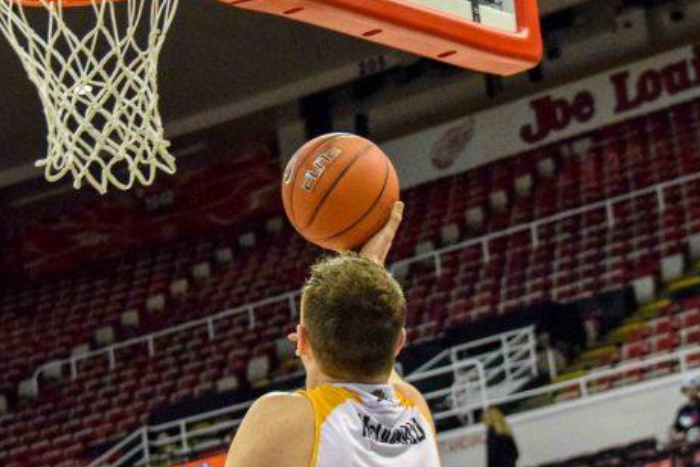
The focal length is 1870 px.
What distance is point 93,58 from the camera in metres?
9.69

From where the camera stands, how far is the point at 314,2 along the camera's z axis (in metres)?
6.78

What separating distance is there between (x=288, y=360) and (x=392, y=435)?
63.9 ft

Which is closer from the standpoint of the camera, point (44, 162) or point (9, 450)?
point (44, 162)

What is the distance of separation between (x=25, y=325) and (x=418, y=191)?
6.13m

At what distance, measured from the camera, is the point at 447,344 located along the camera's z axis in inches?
814

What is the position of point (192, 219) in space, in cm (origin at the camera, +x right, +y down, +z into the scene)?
(-233, -21, 2764)

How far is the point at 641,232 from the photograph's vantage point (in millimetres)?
21446

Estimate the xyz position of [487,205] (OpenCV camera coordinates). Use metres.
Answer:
(1.78, -0.37, 24.35)

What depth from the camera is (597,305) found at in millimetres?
20415

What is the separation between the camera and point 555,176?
24.2 m

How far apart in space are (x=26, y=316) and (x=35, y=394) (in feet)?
9.54

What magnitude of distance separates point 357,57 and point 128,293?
480 centimetres

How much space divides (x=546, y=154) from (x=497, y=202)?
3.66 ft

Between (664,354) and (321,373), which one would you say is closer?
(321,373)

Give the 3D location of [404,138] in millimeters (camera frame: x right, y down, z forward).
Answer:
(771, -1339, 26361)

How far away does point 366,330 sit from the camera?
3.28 meters

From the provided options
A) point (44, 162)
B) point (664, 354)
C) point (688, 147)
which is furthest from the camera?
point (688, 147)

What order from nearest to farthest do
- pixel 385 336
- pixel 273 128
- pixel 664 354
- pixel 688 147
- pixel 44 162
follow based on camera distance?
pixel 385 336 < pixel 44 162 < pixel 664 354 < pixel 688 147 < pixel 273 128

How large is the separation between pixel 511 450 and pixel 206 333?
288 inches

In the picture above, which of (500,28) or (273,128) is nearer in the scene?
(500,28)

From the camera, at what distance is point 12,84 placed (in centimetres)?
2460

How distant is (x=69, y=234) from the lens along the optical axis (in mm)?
28565
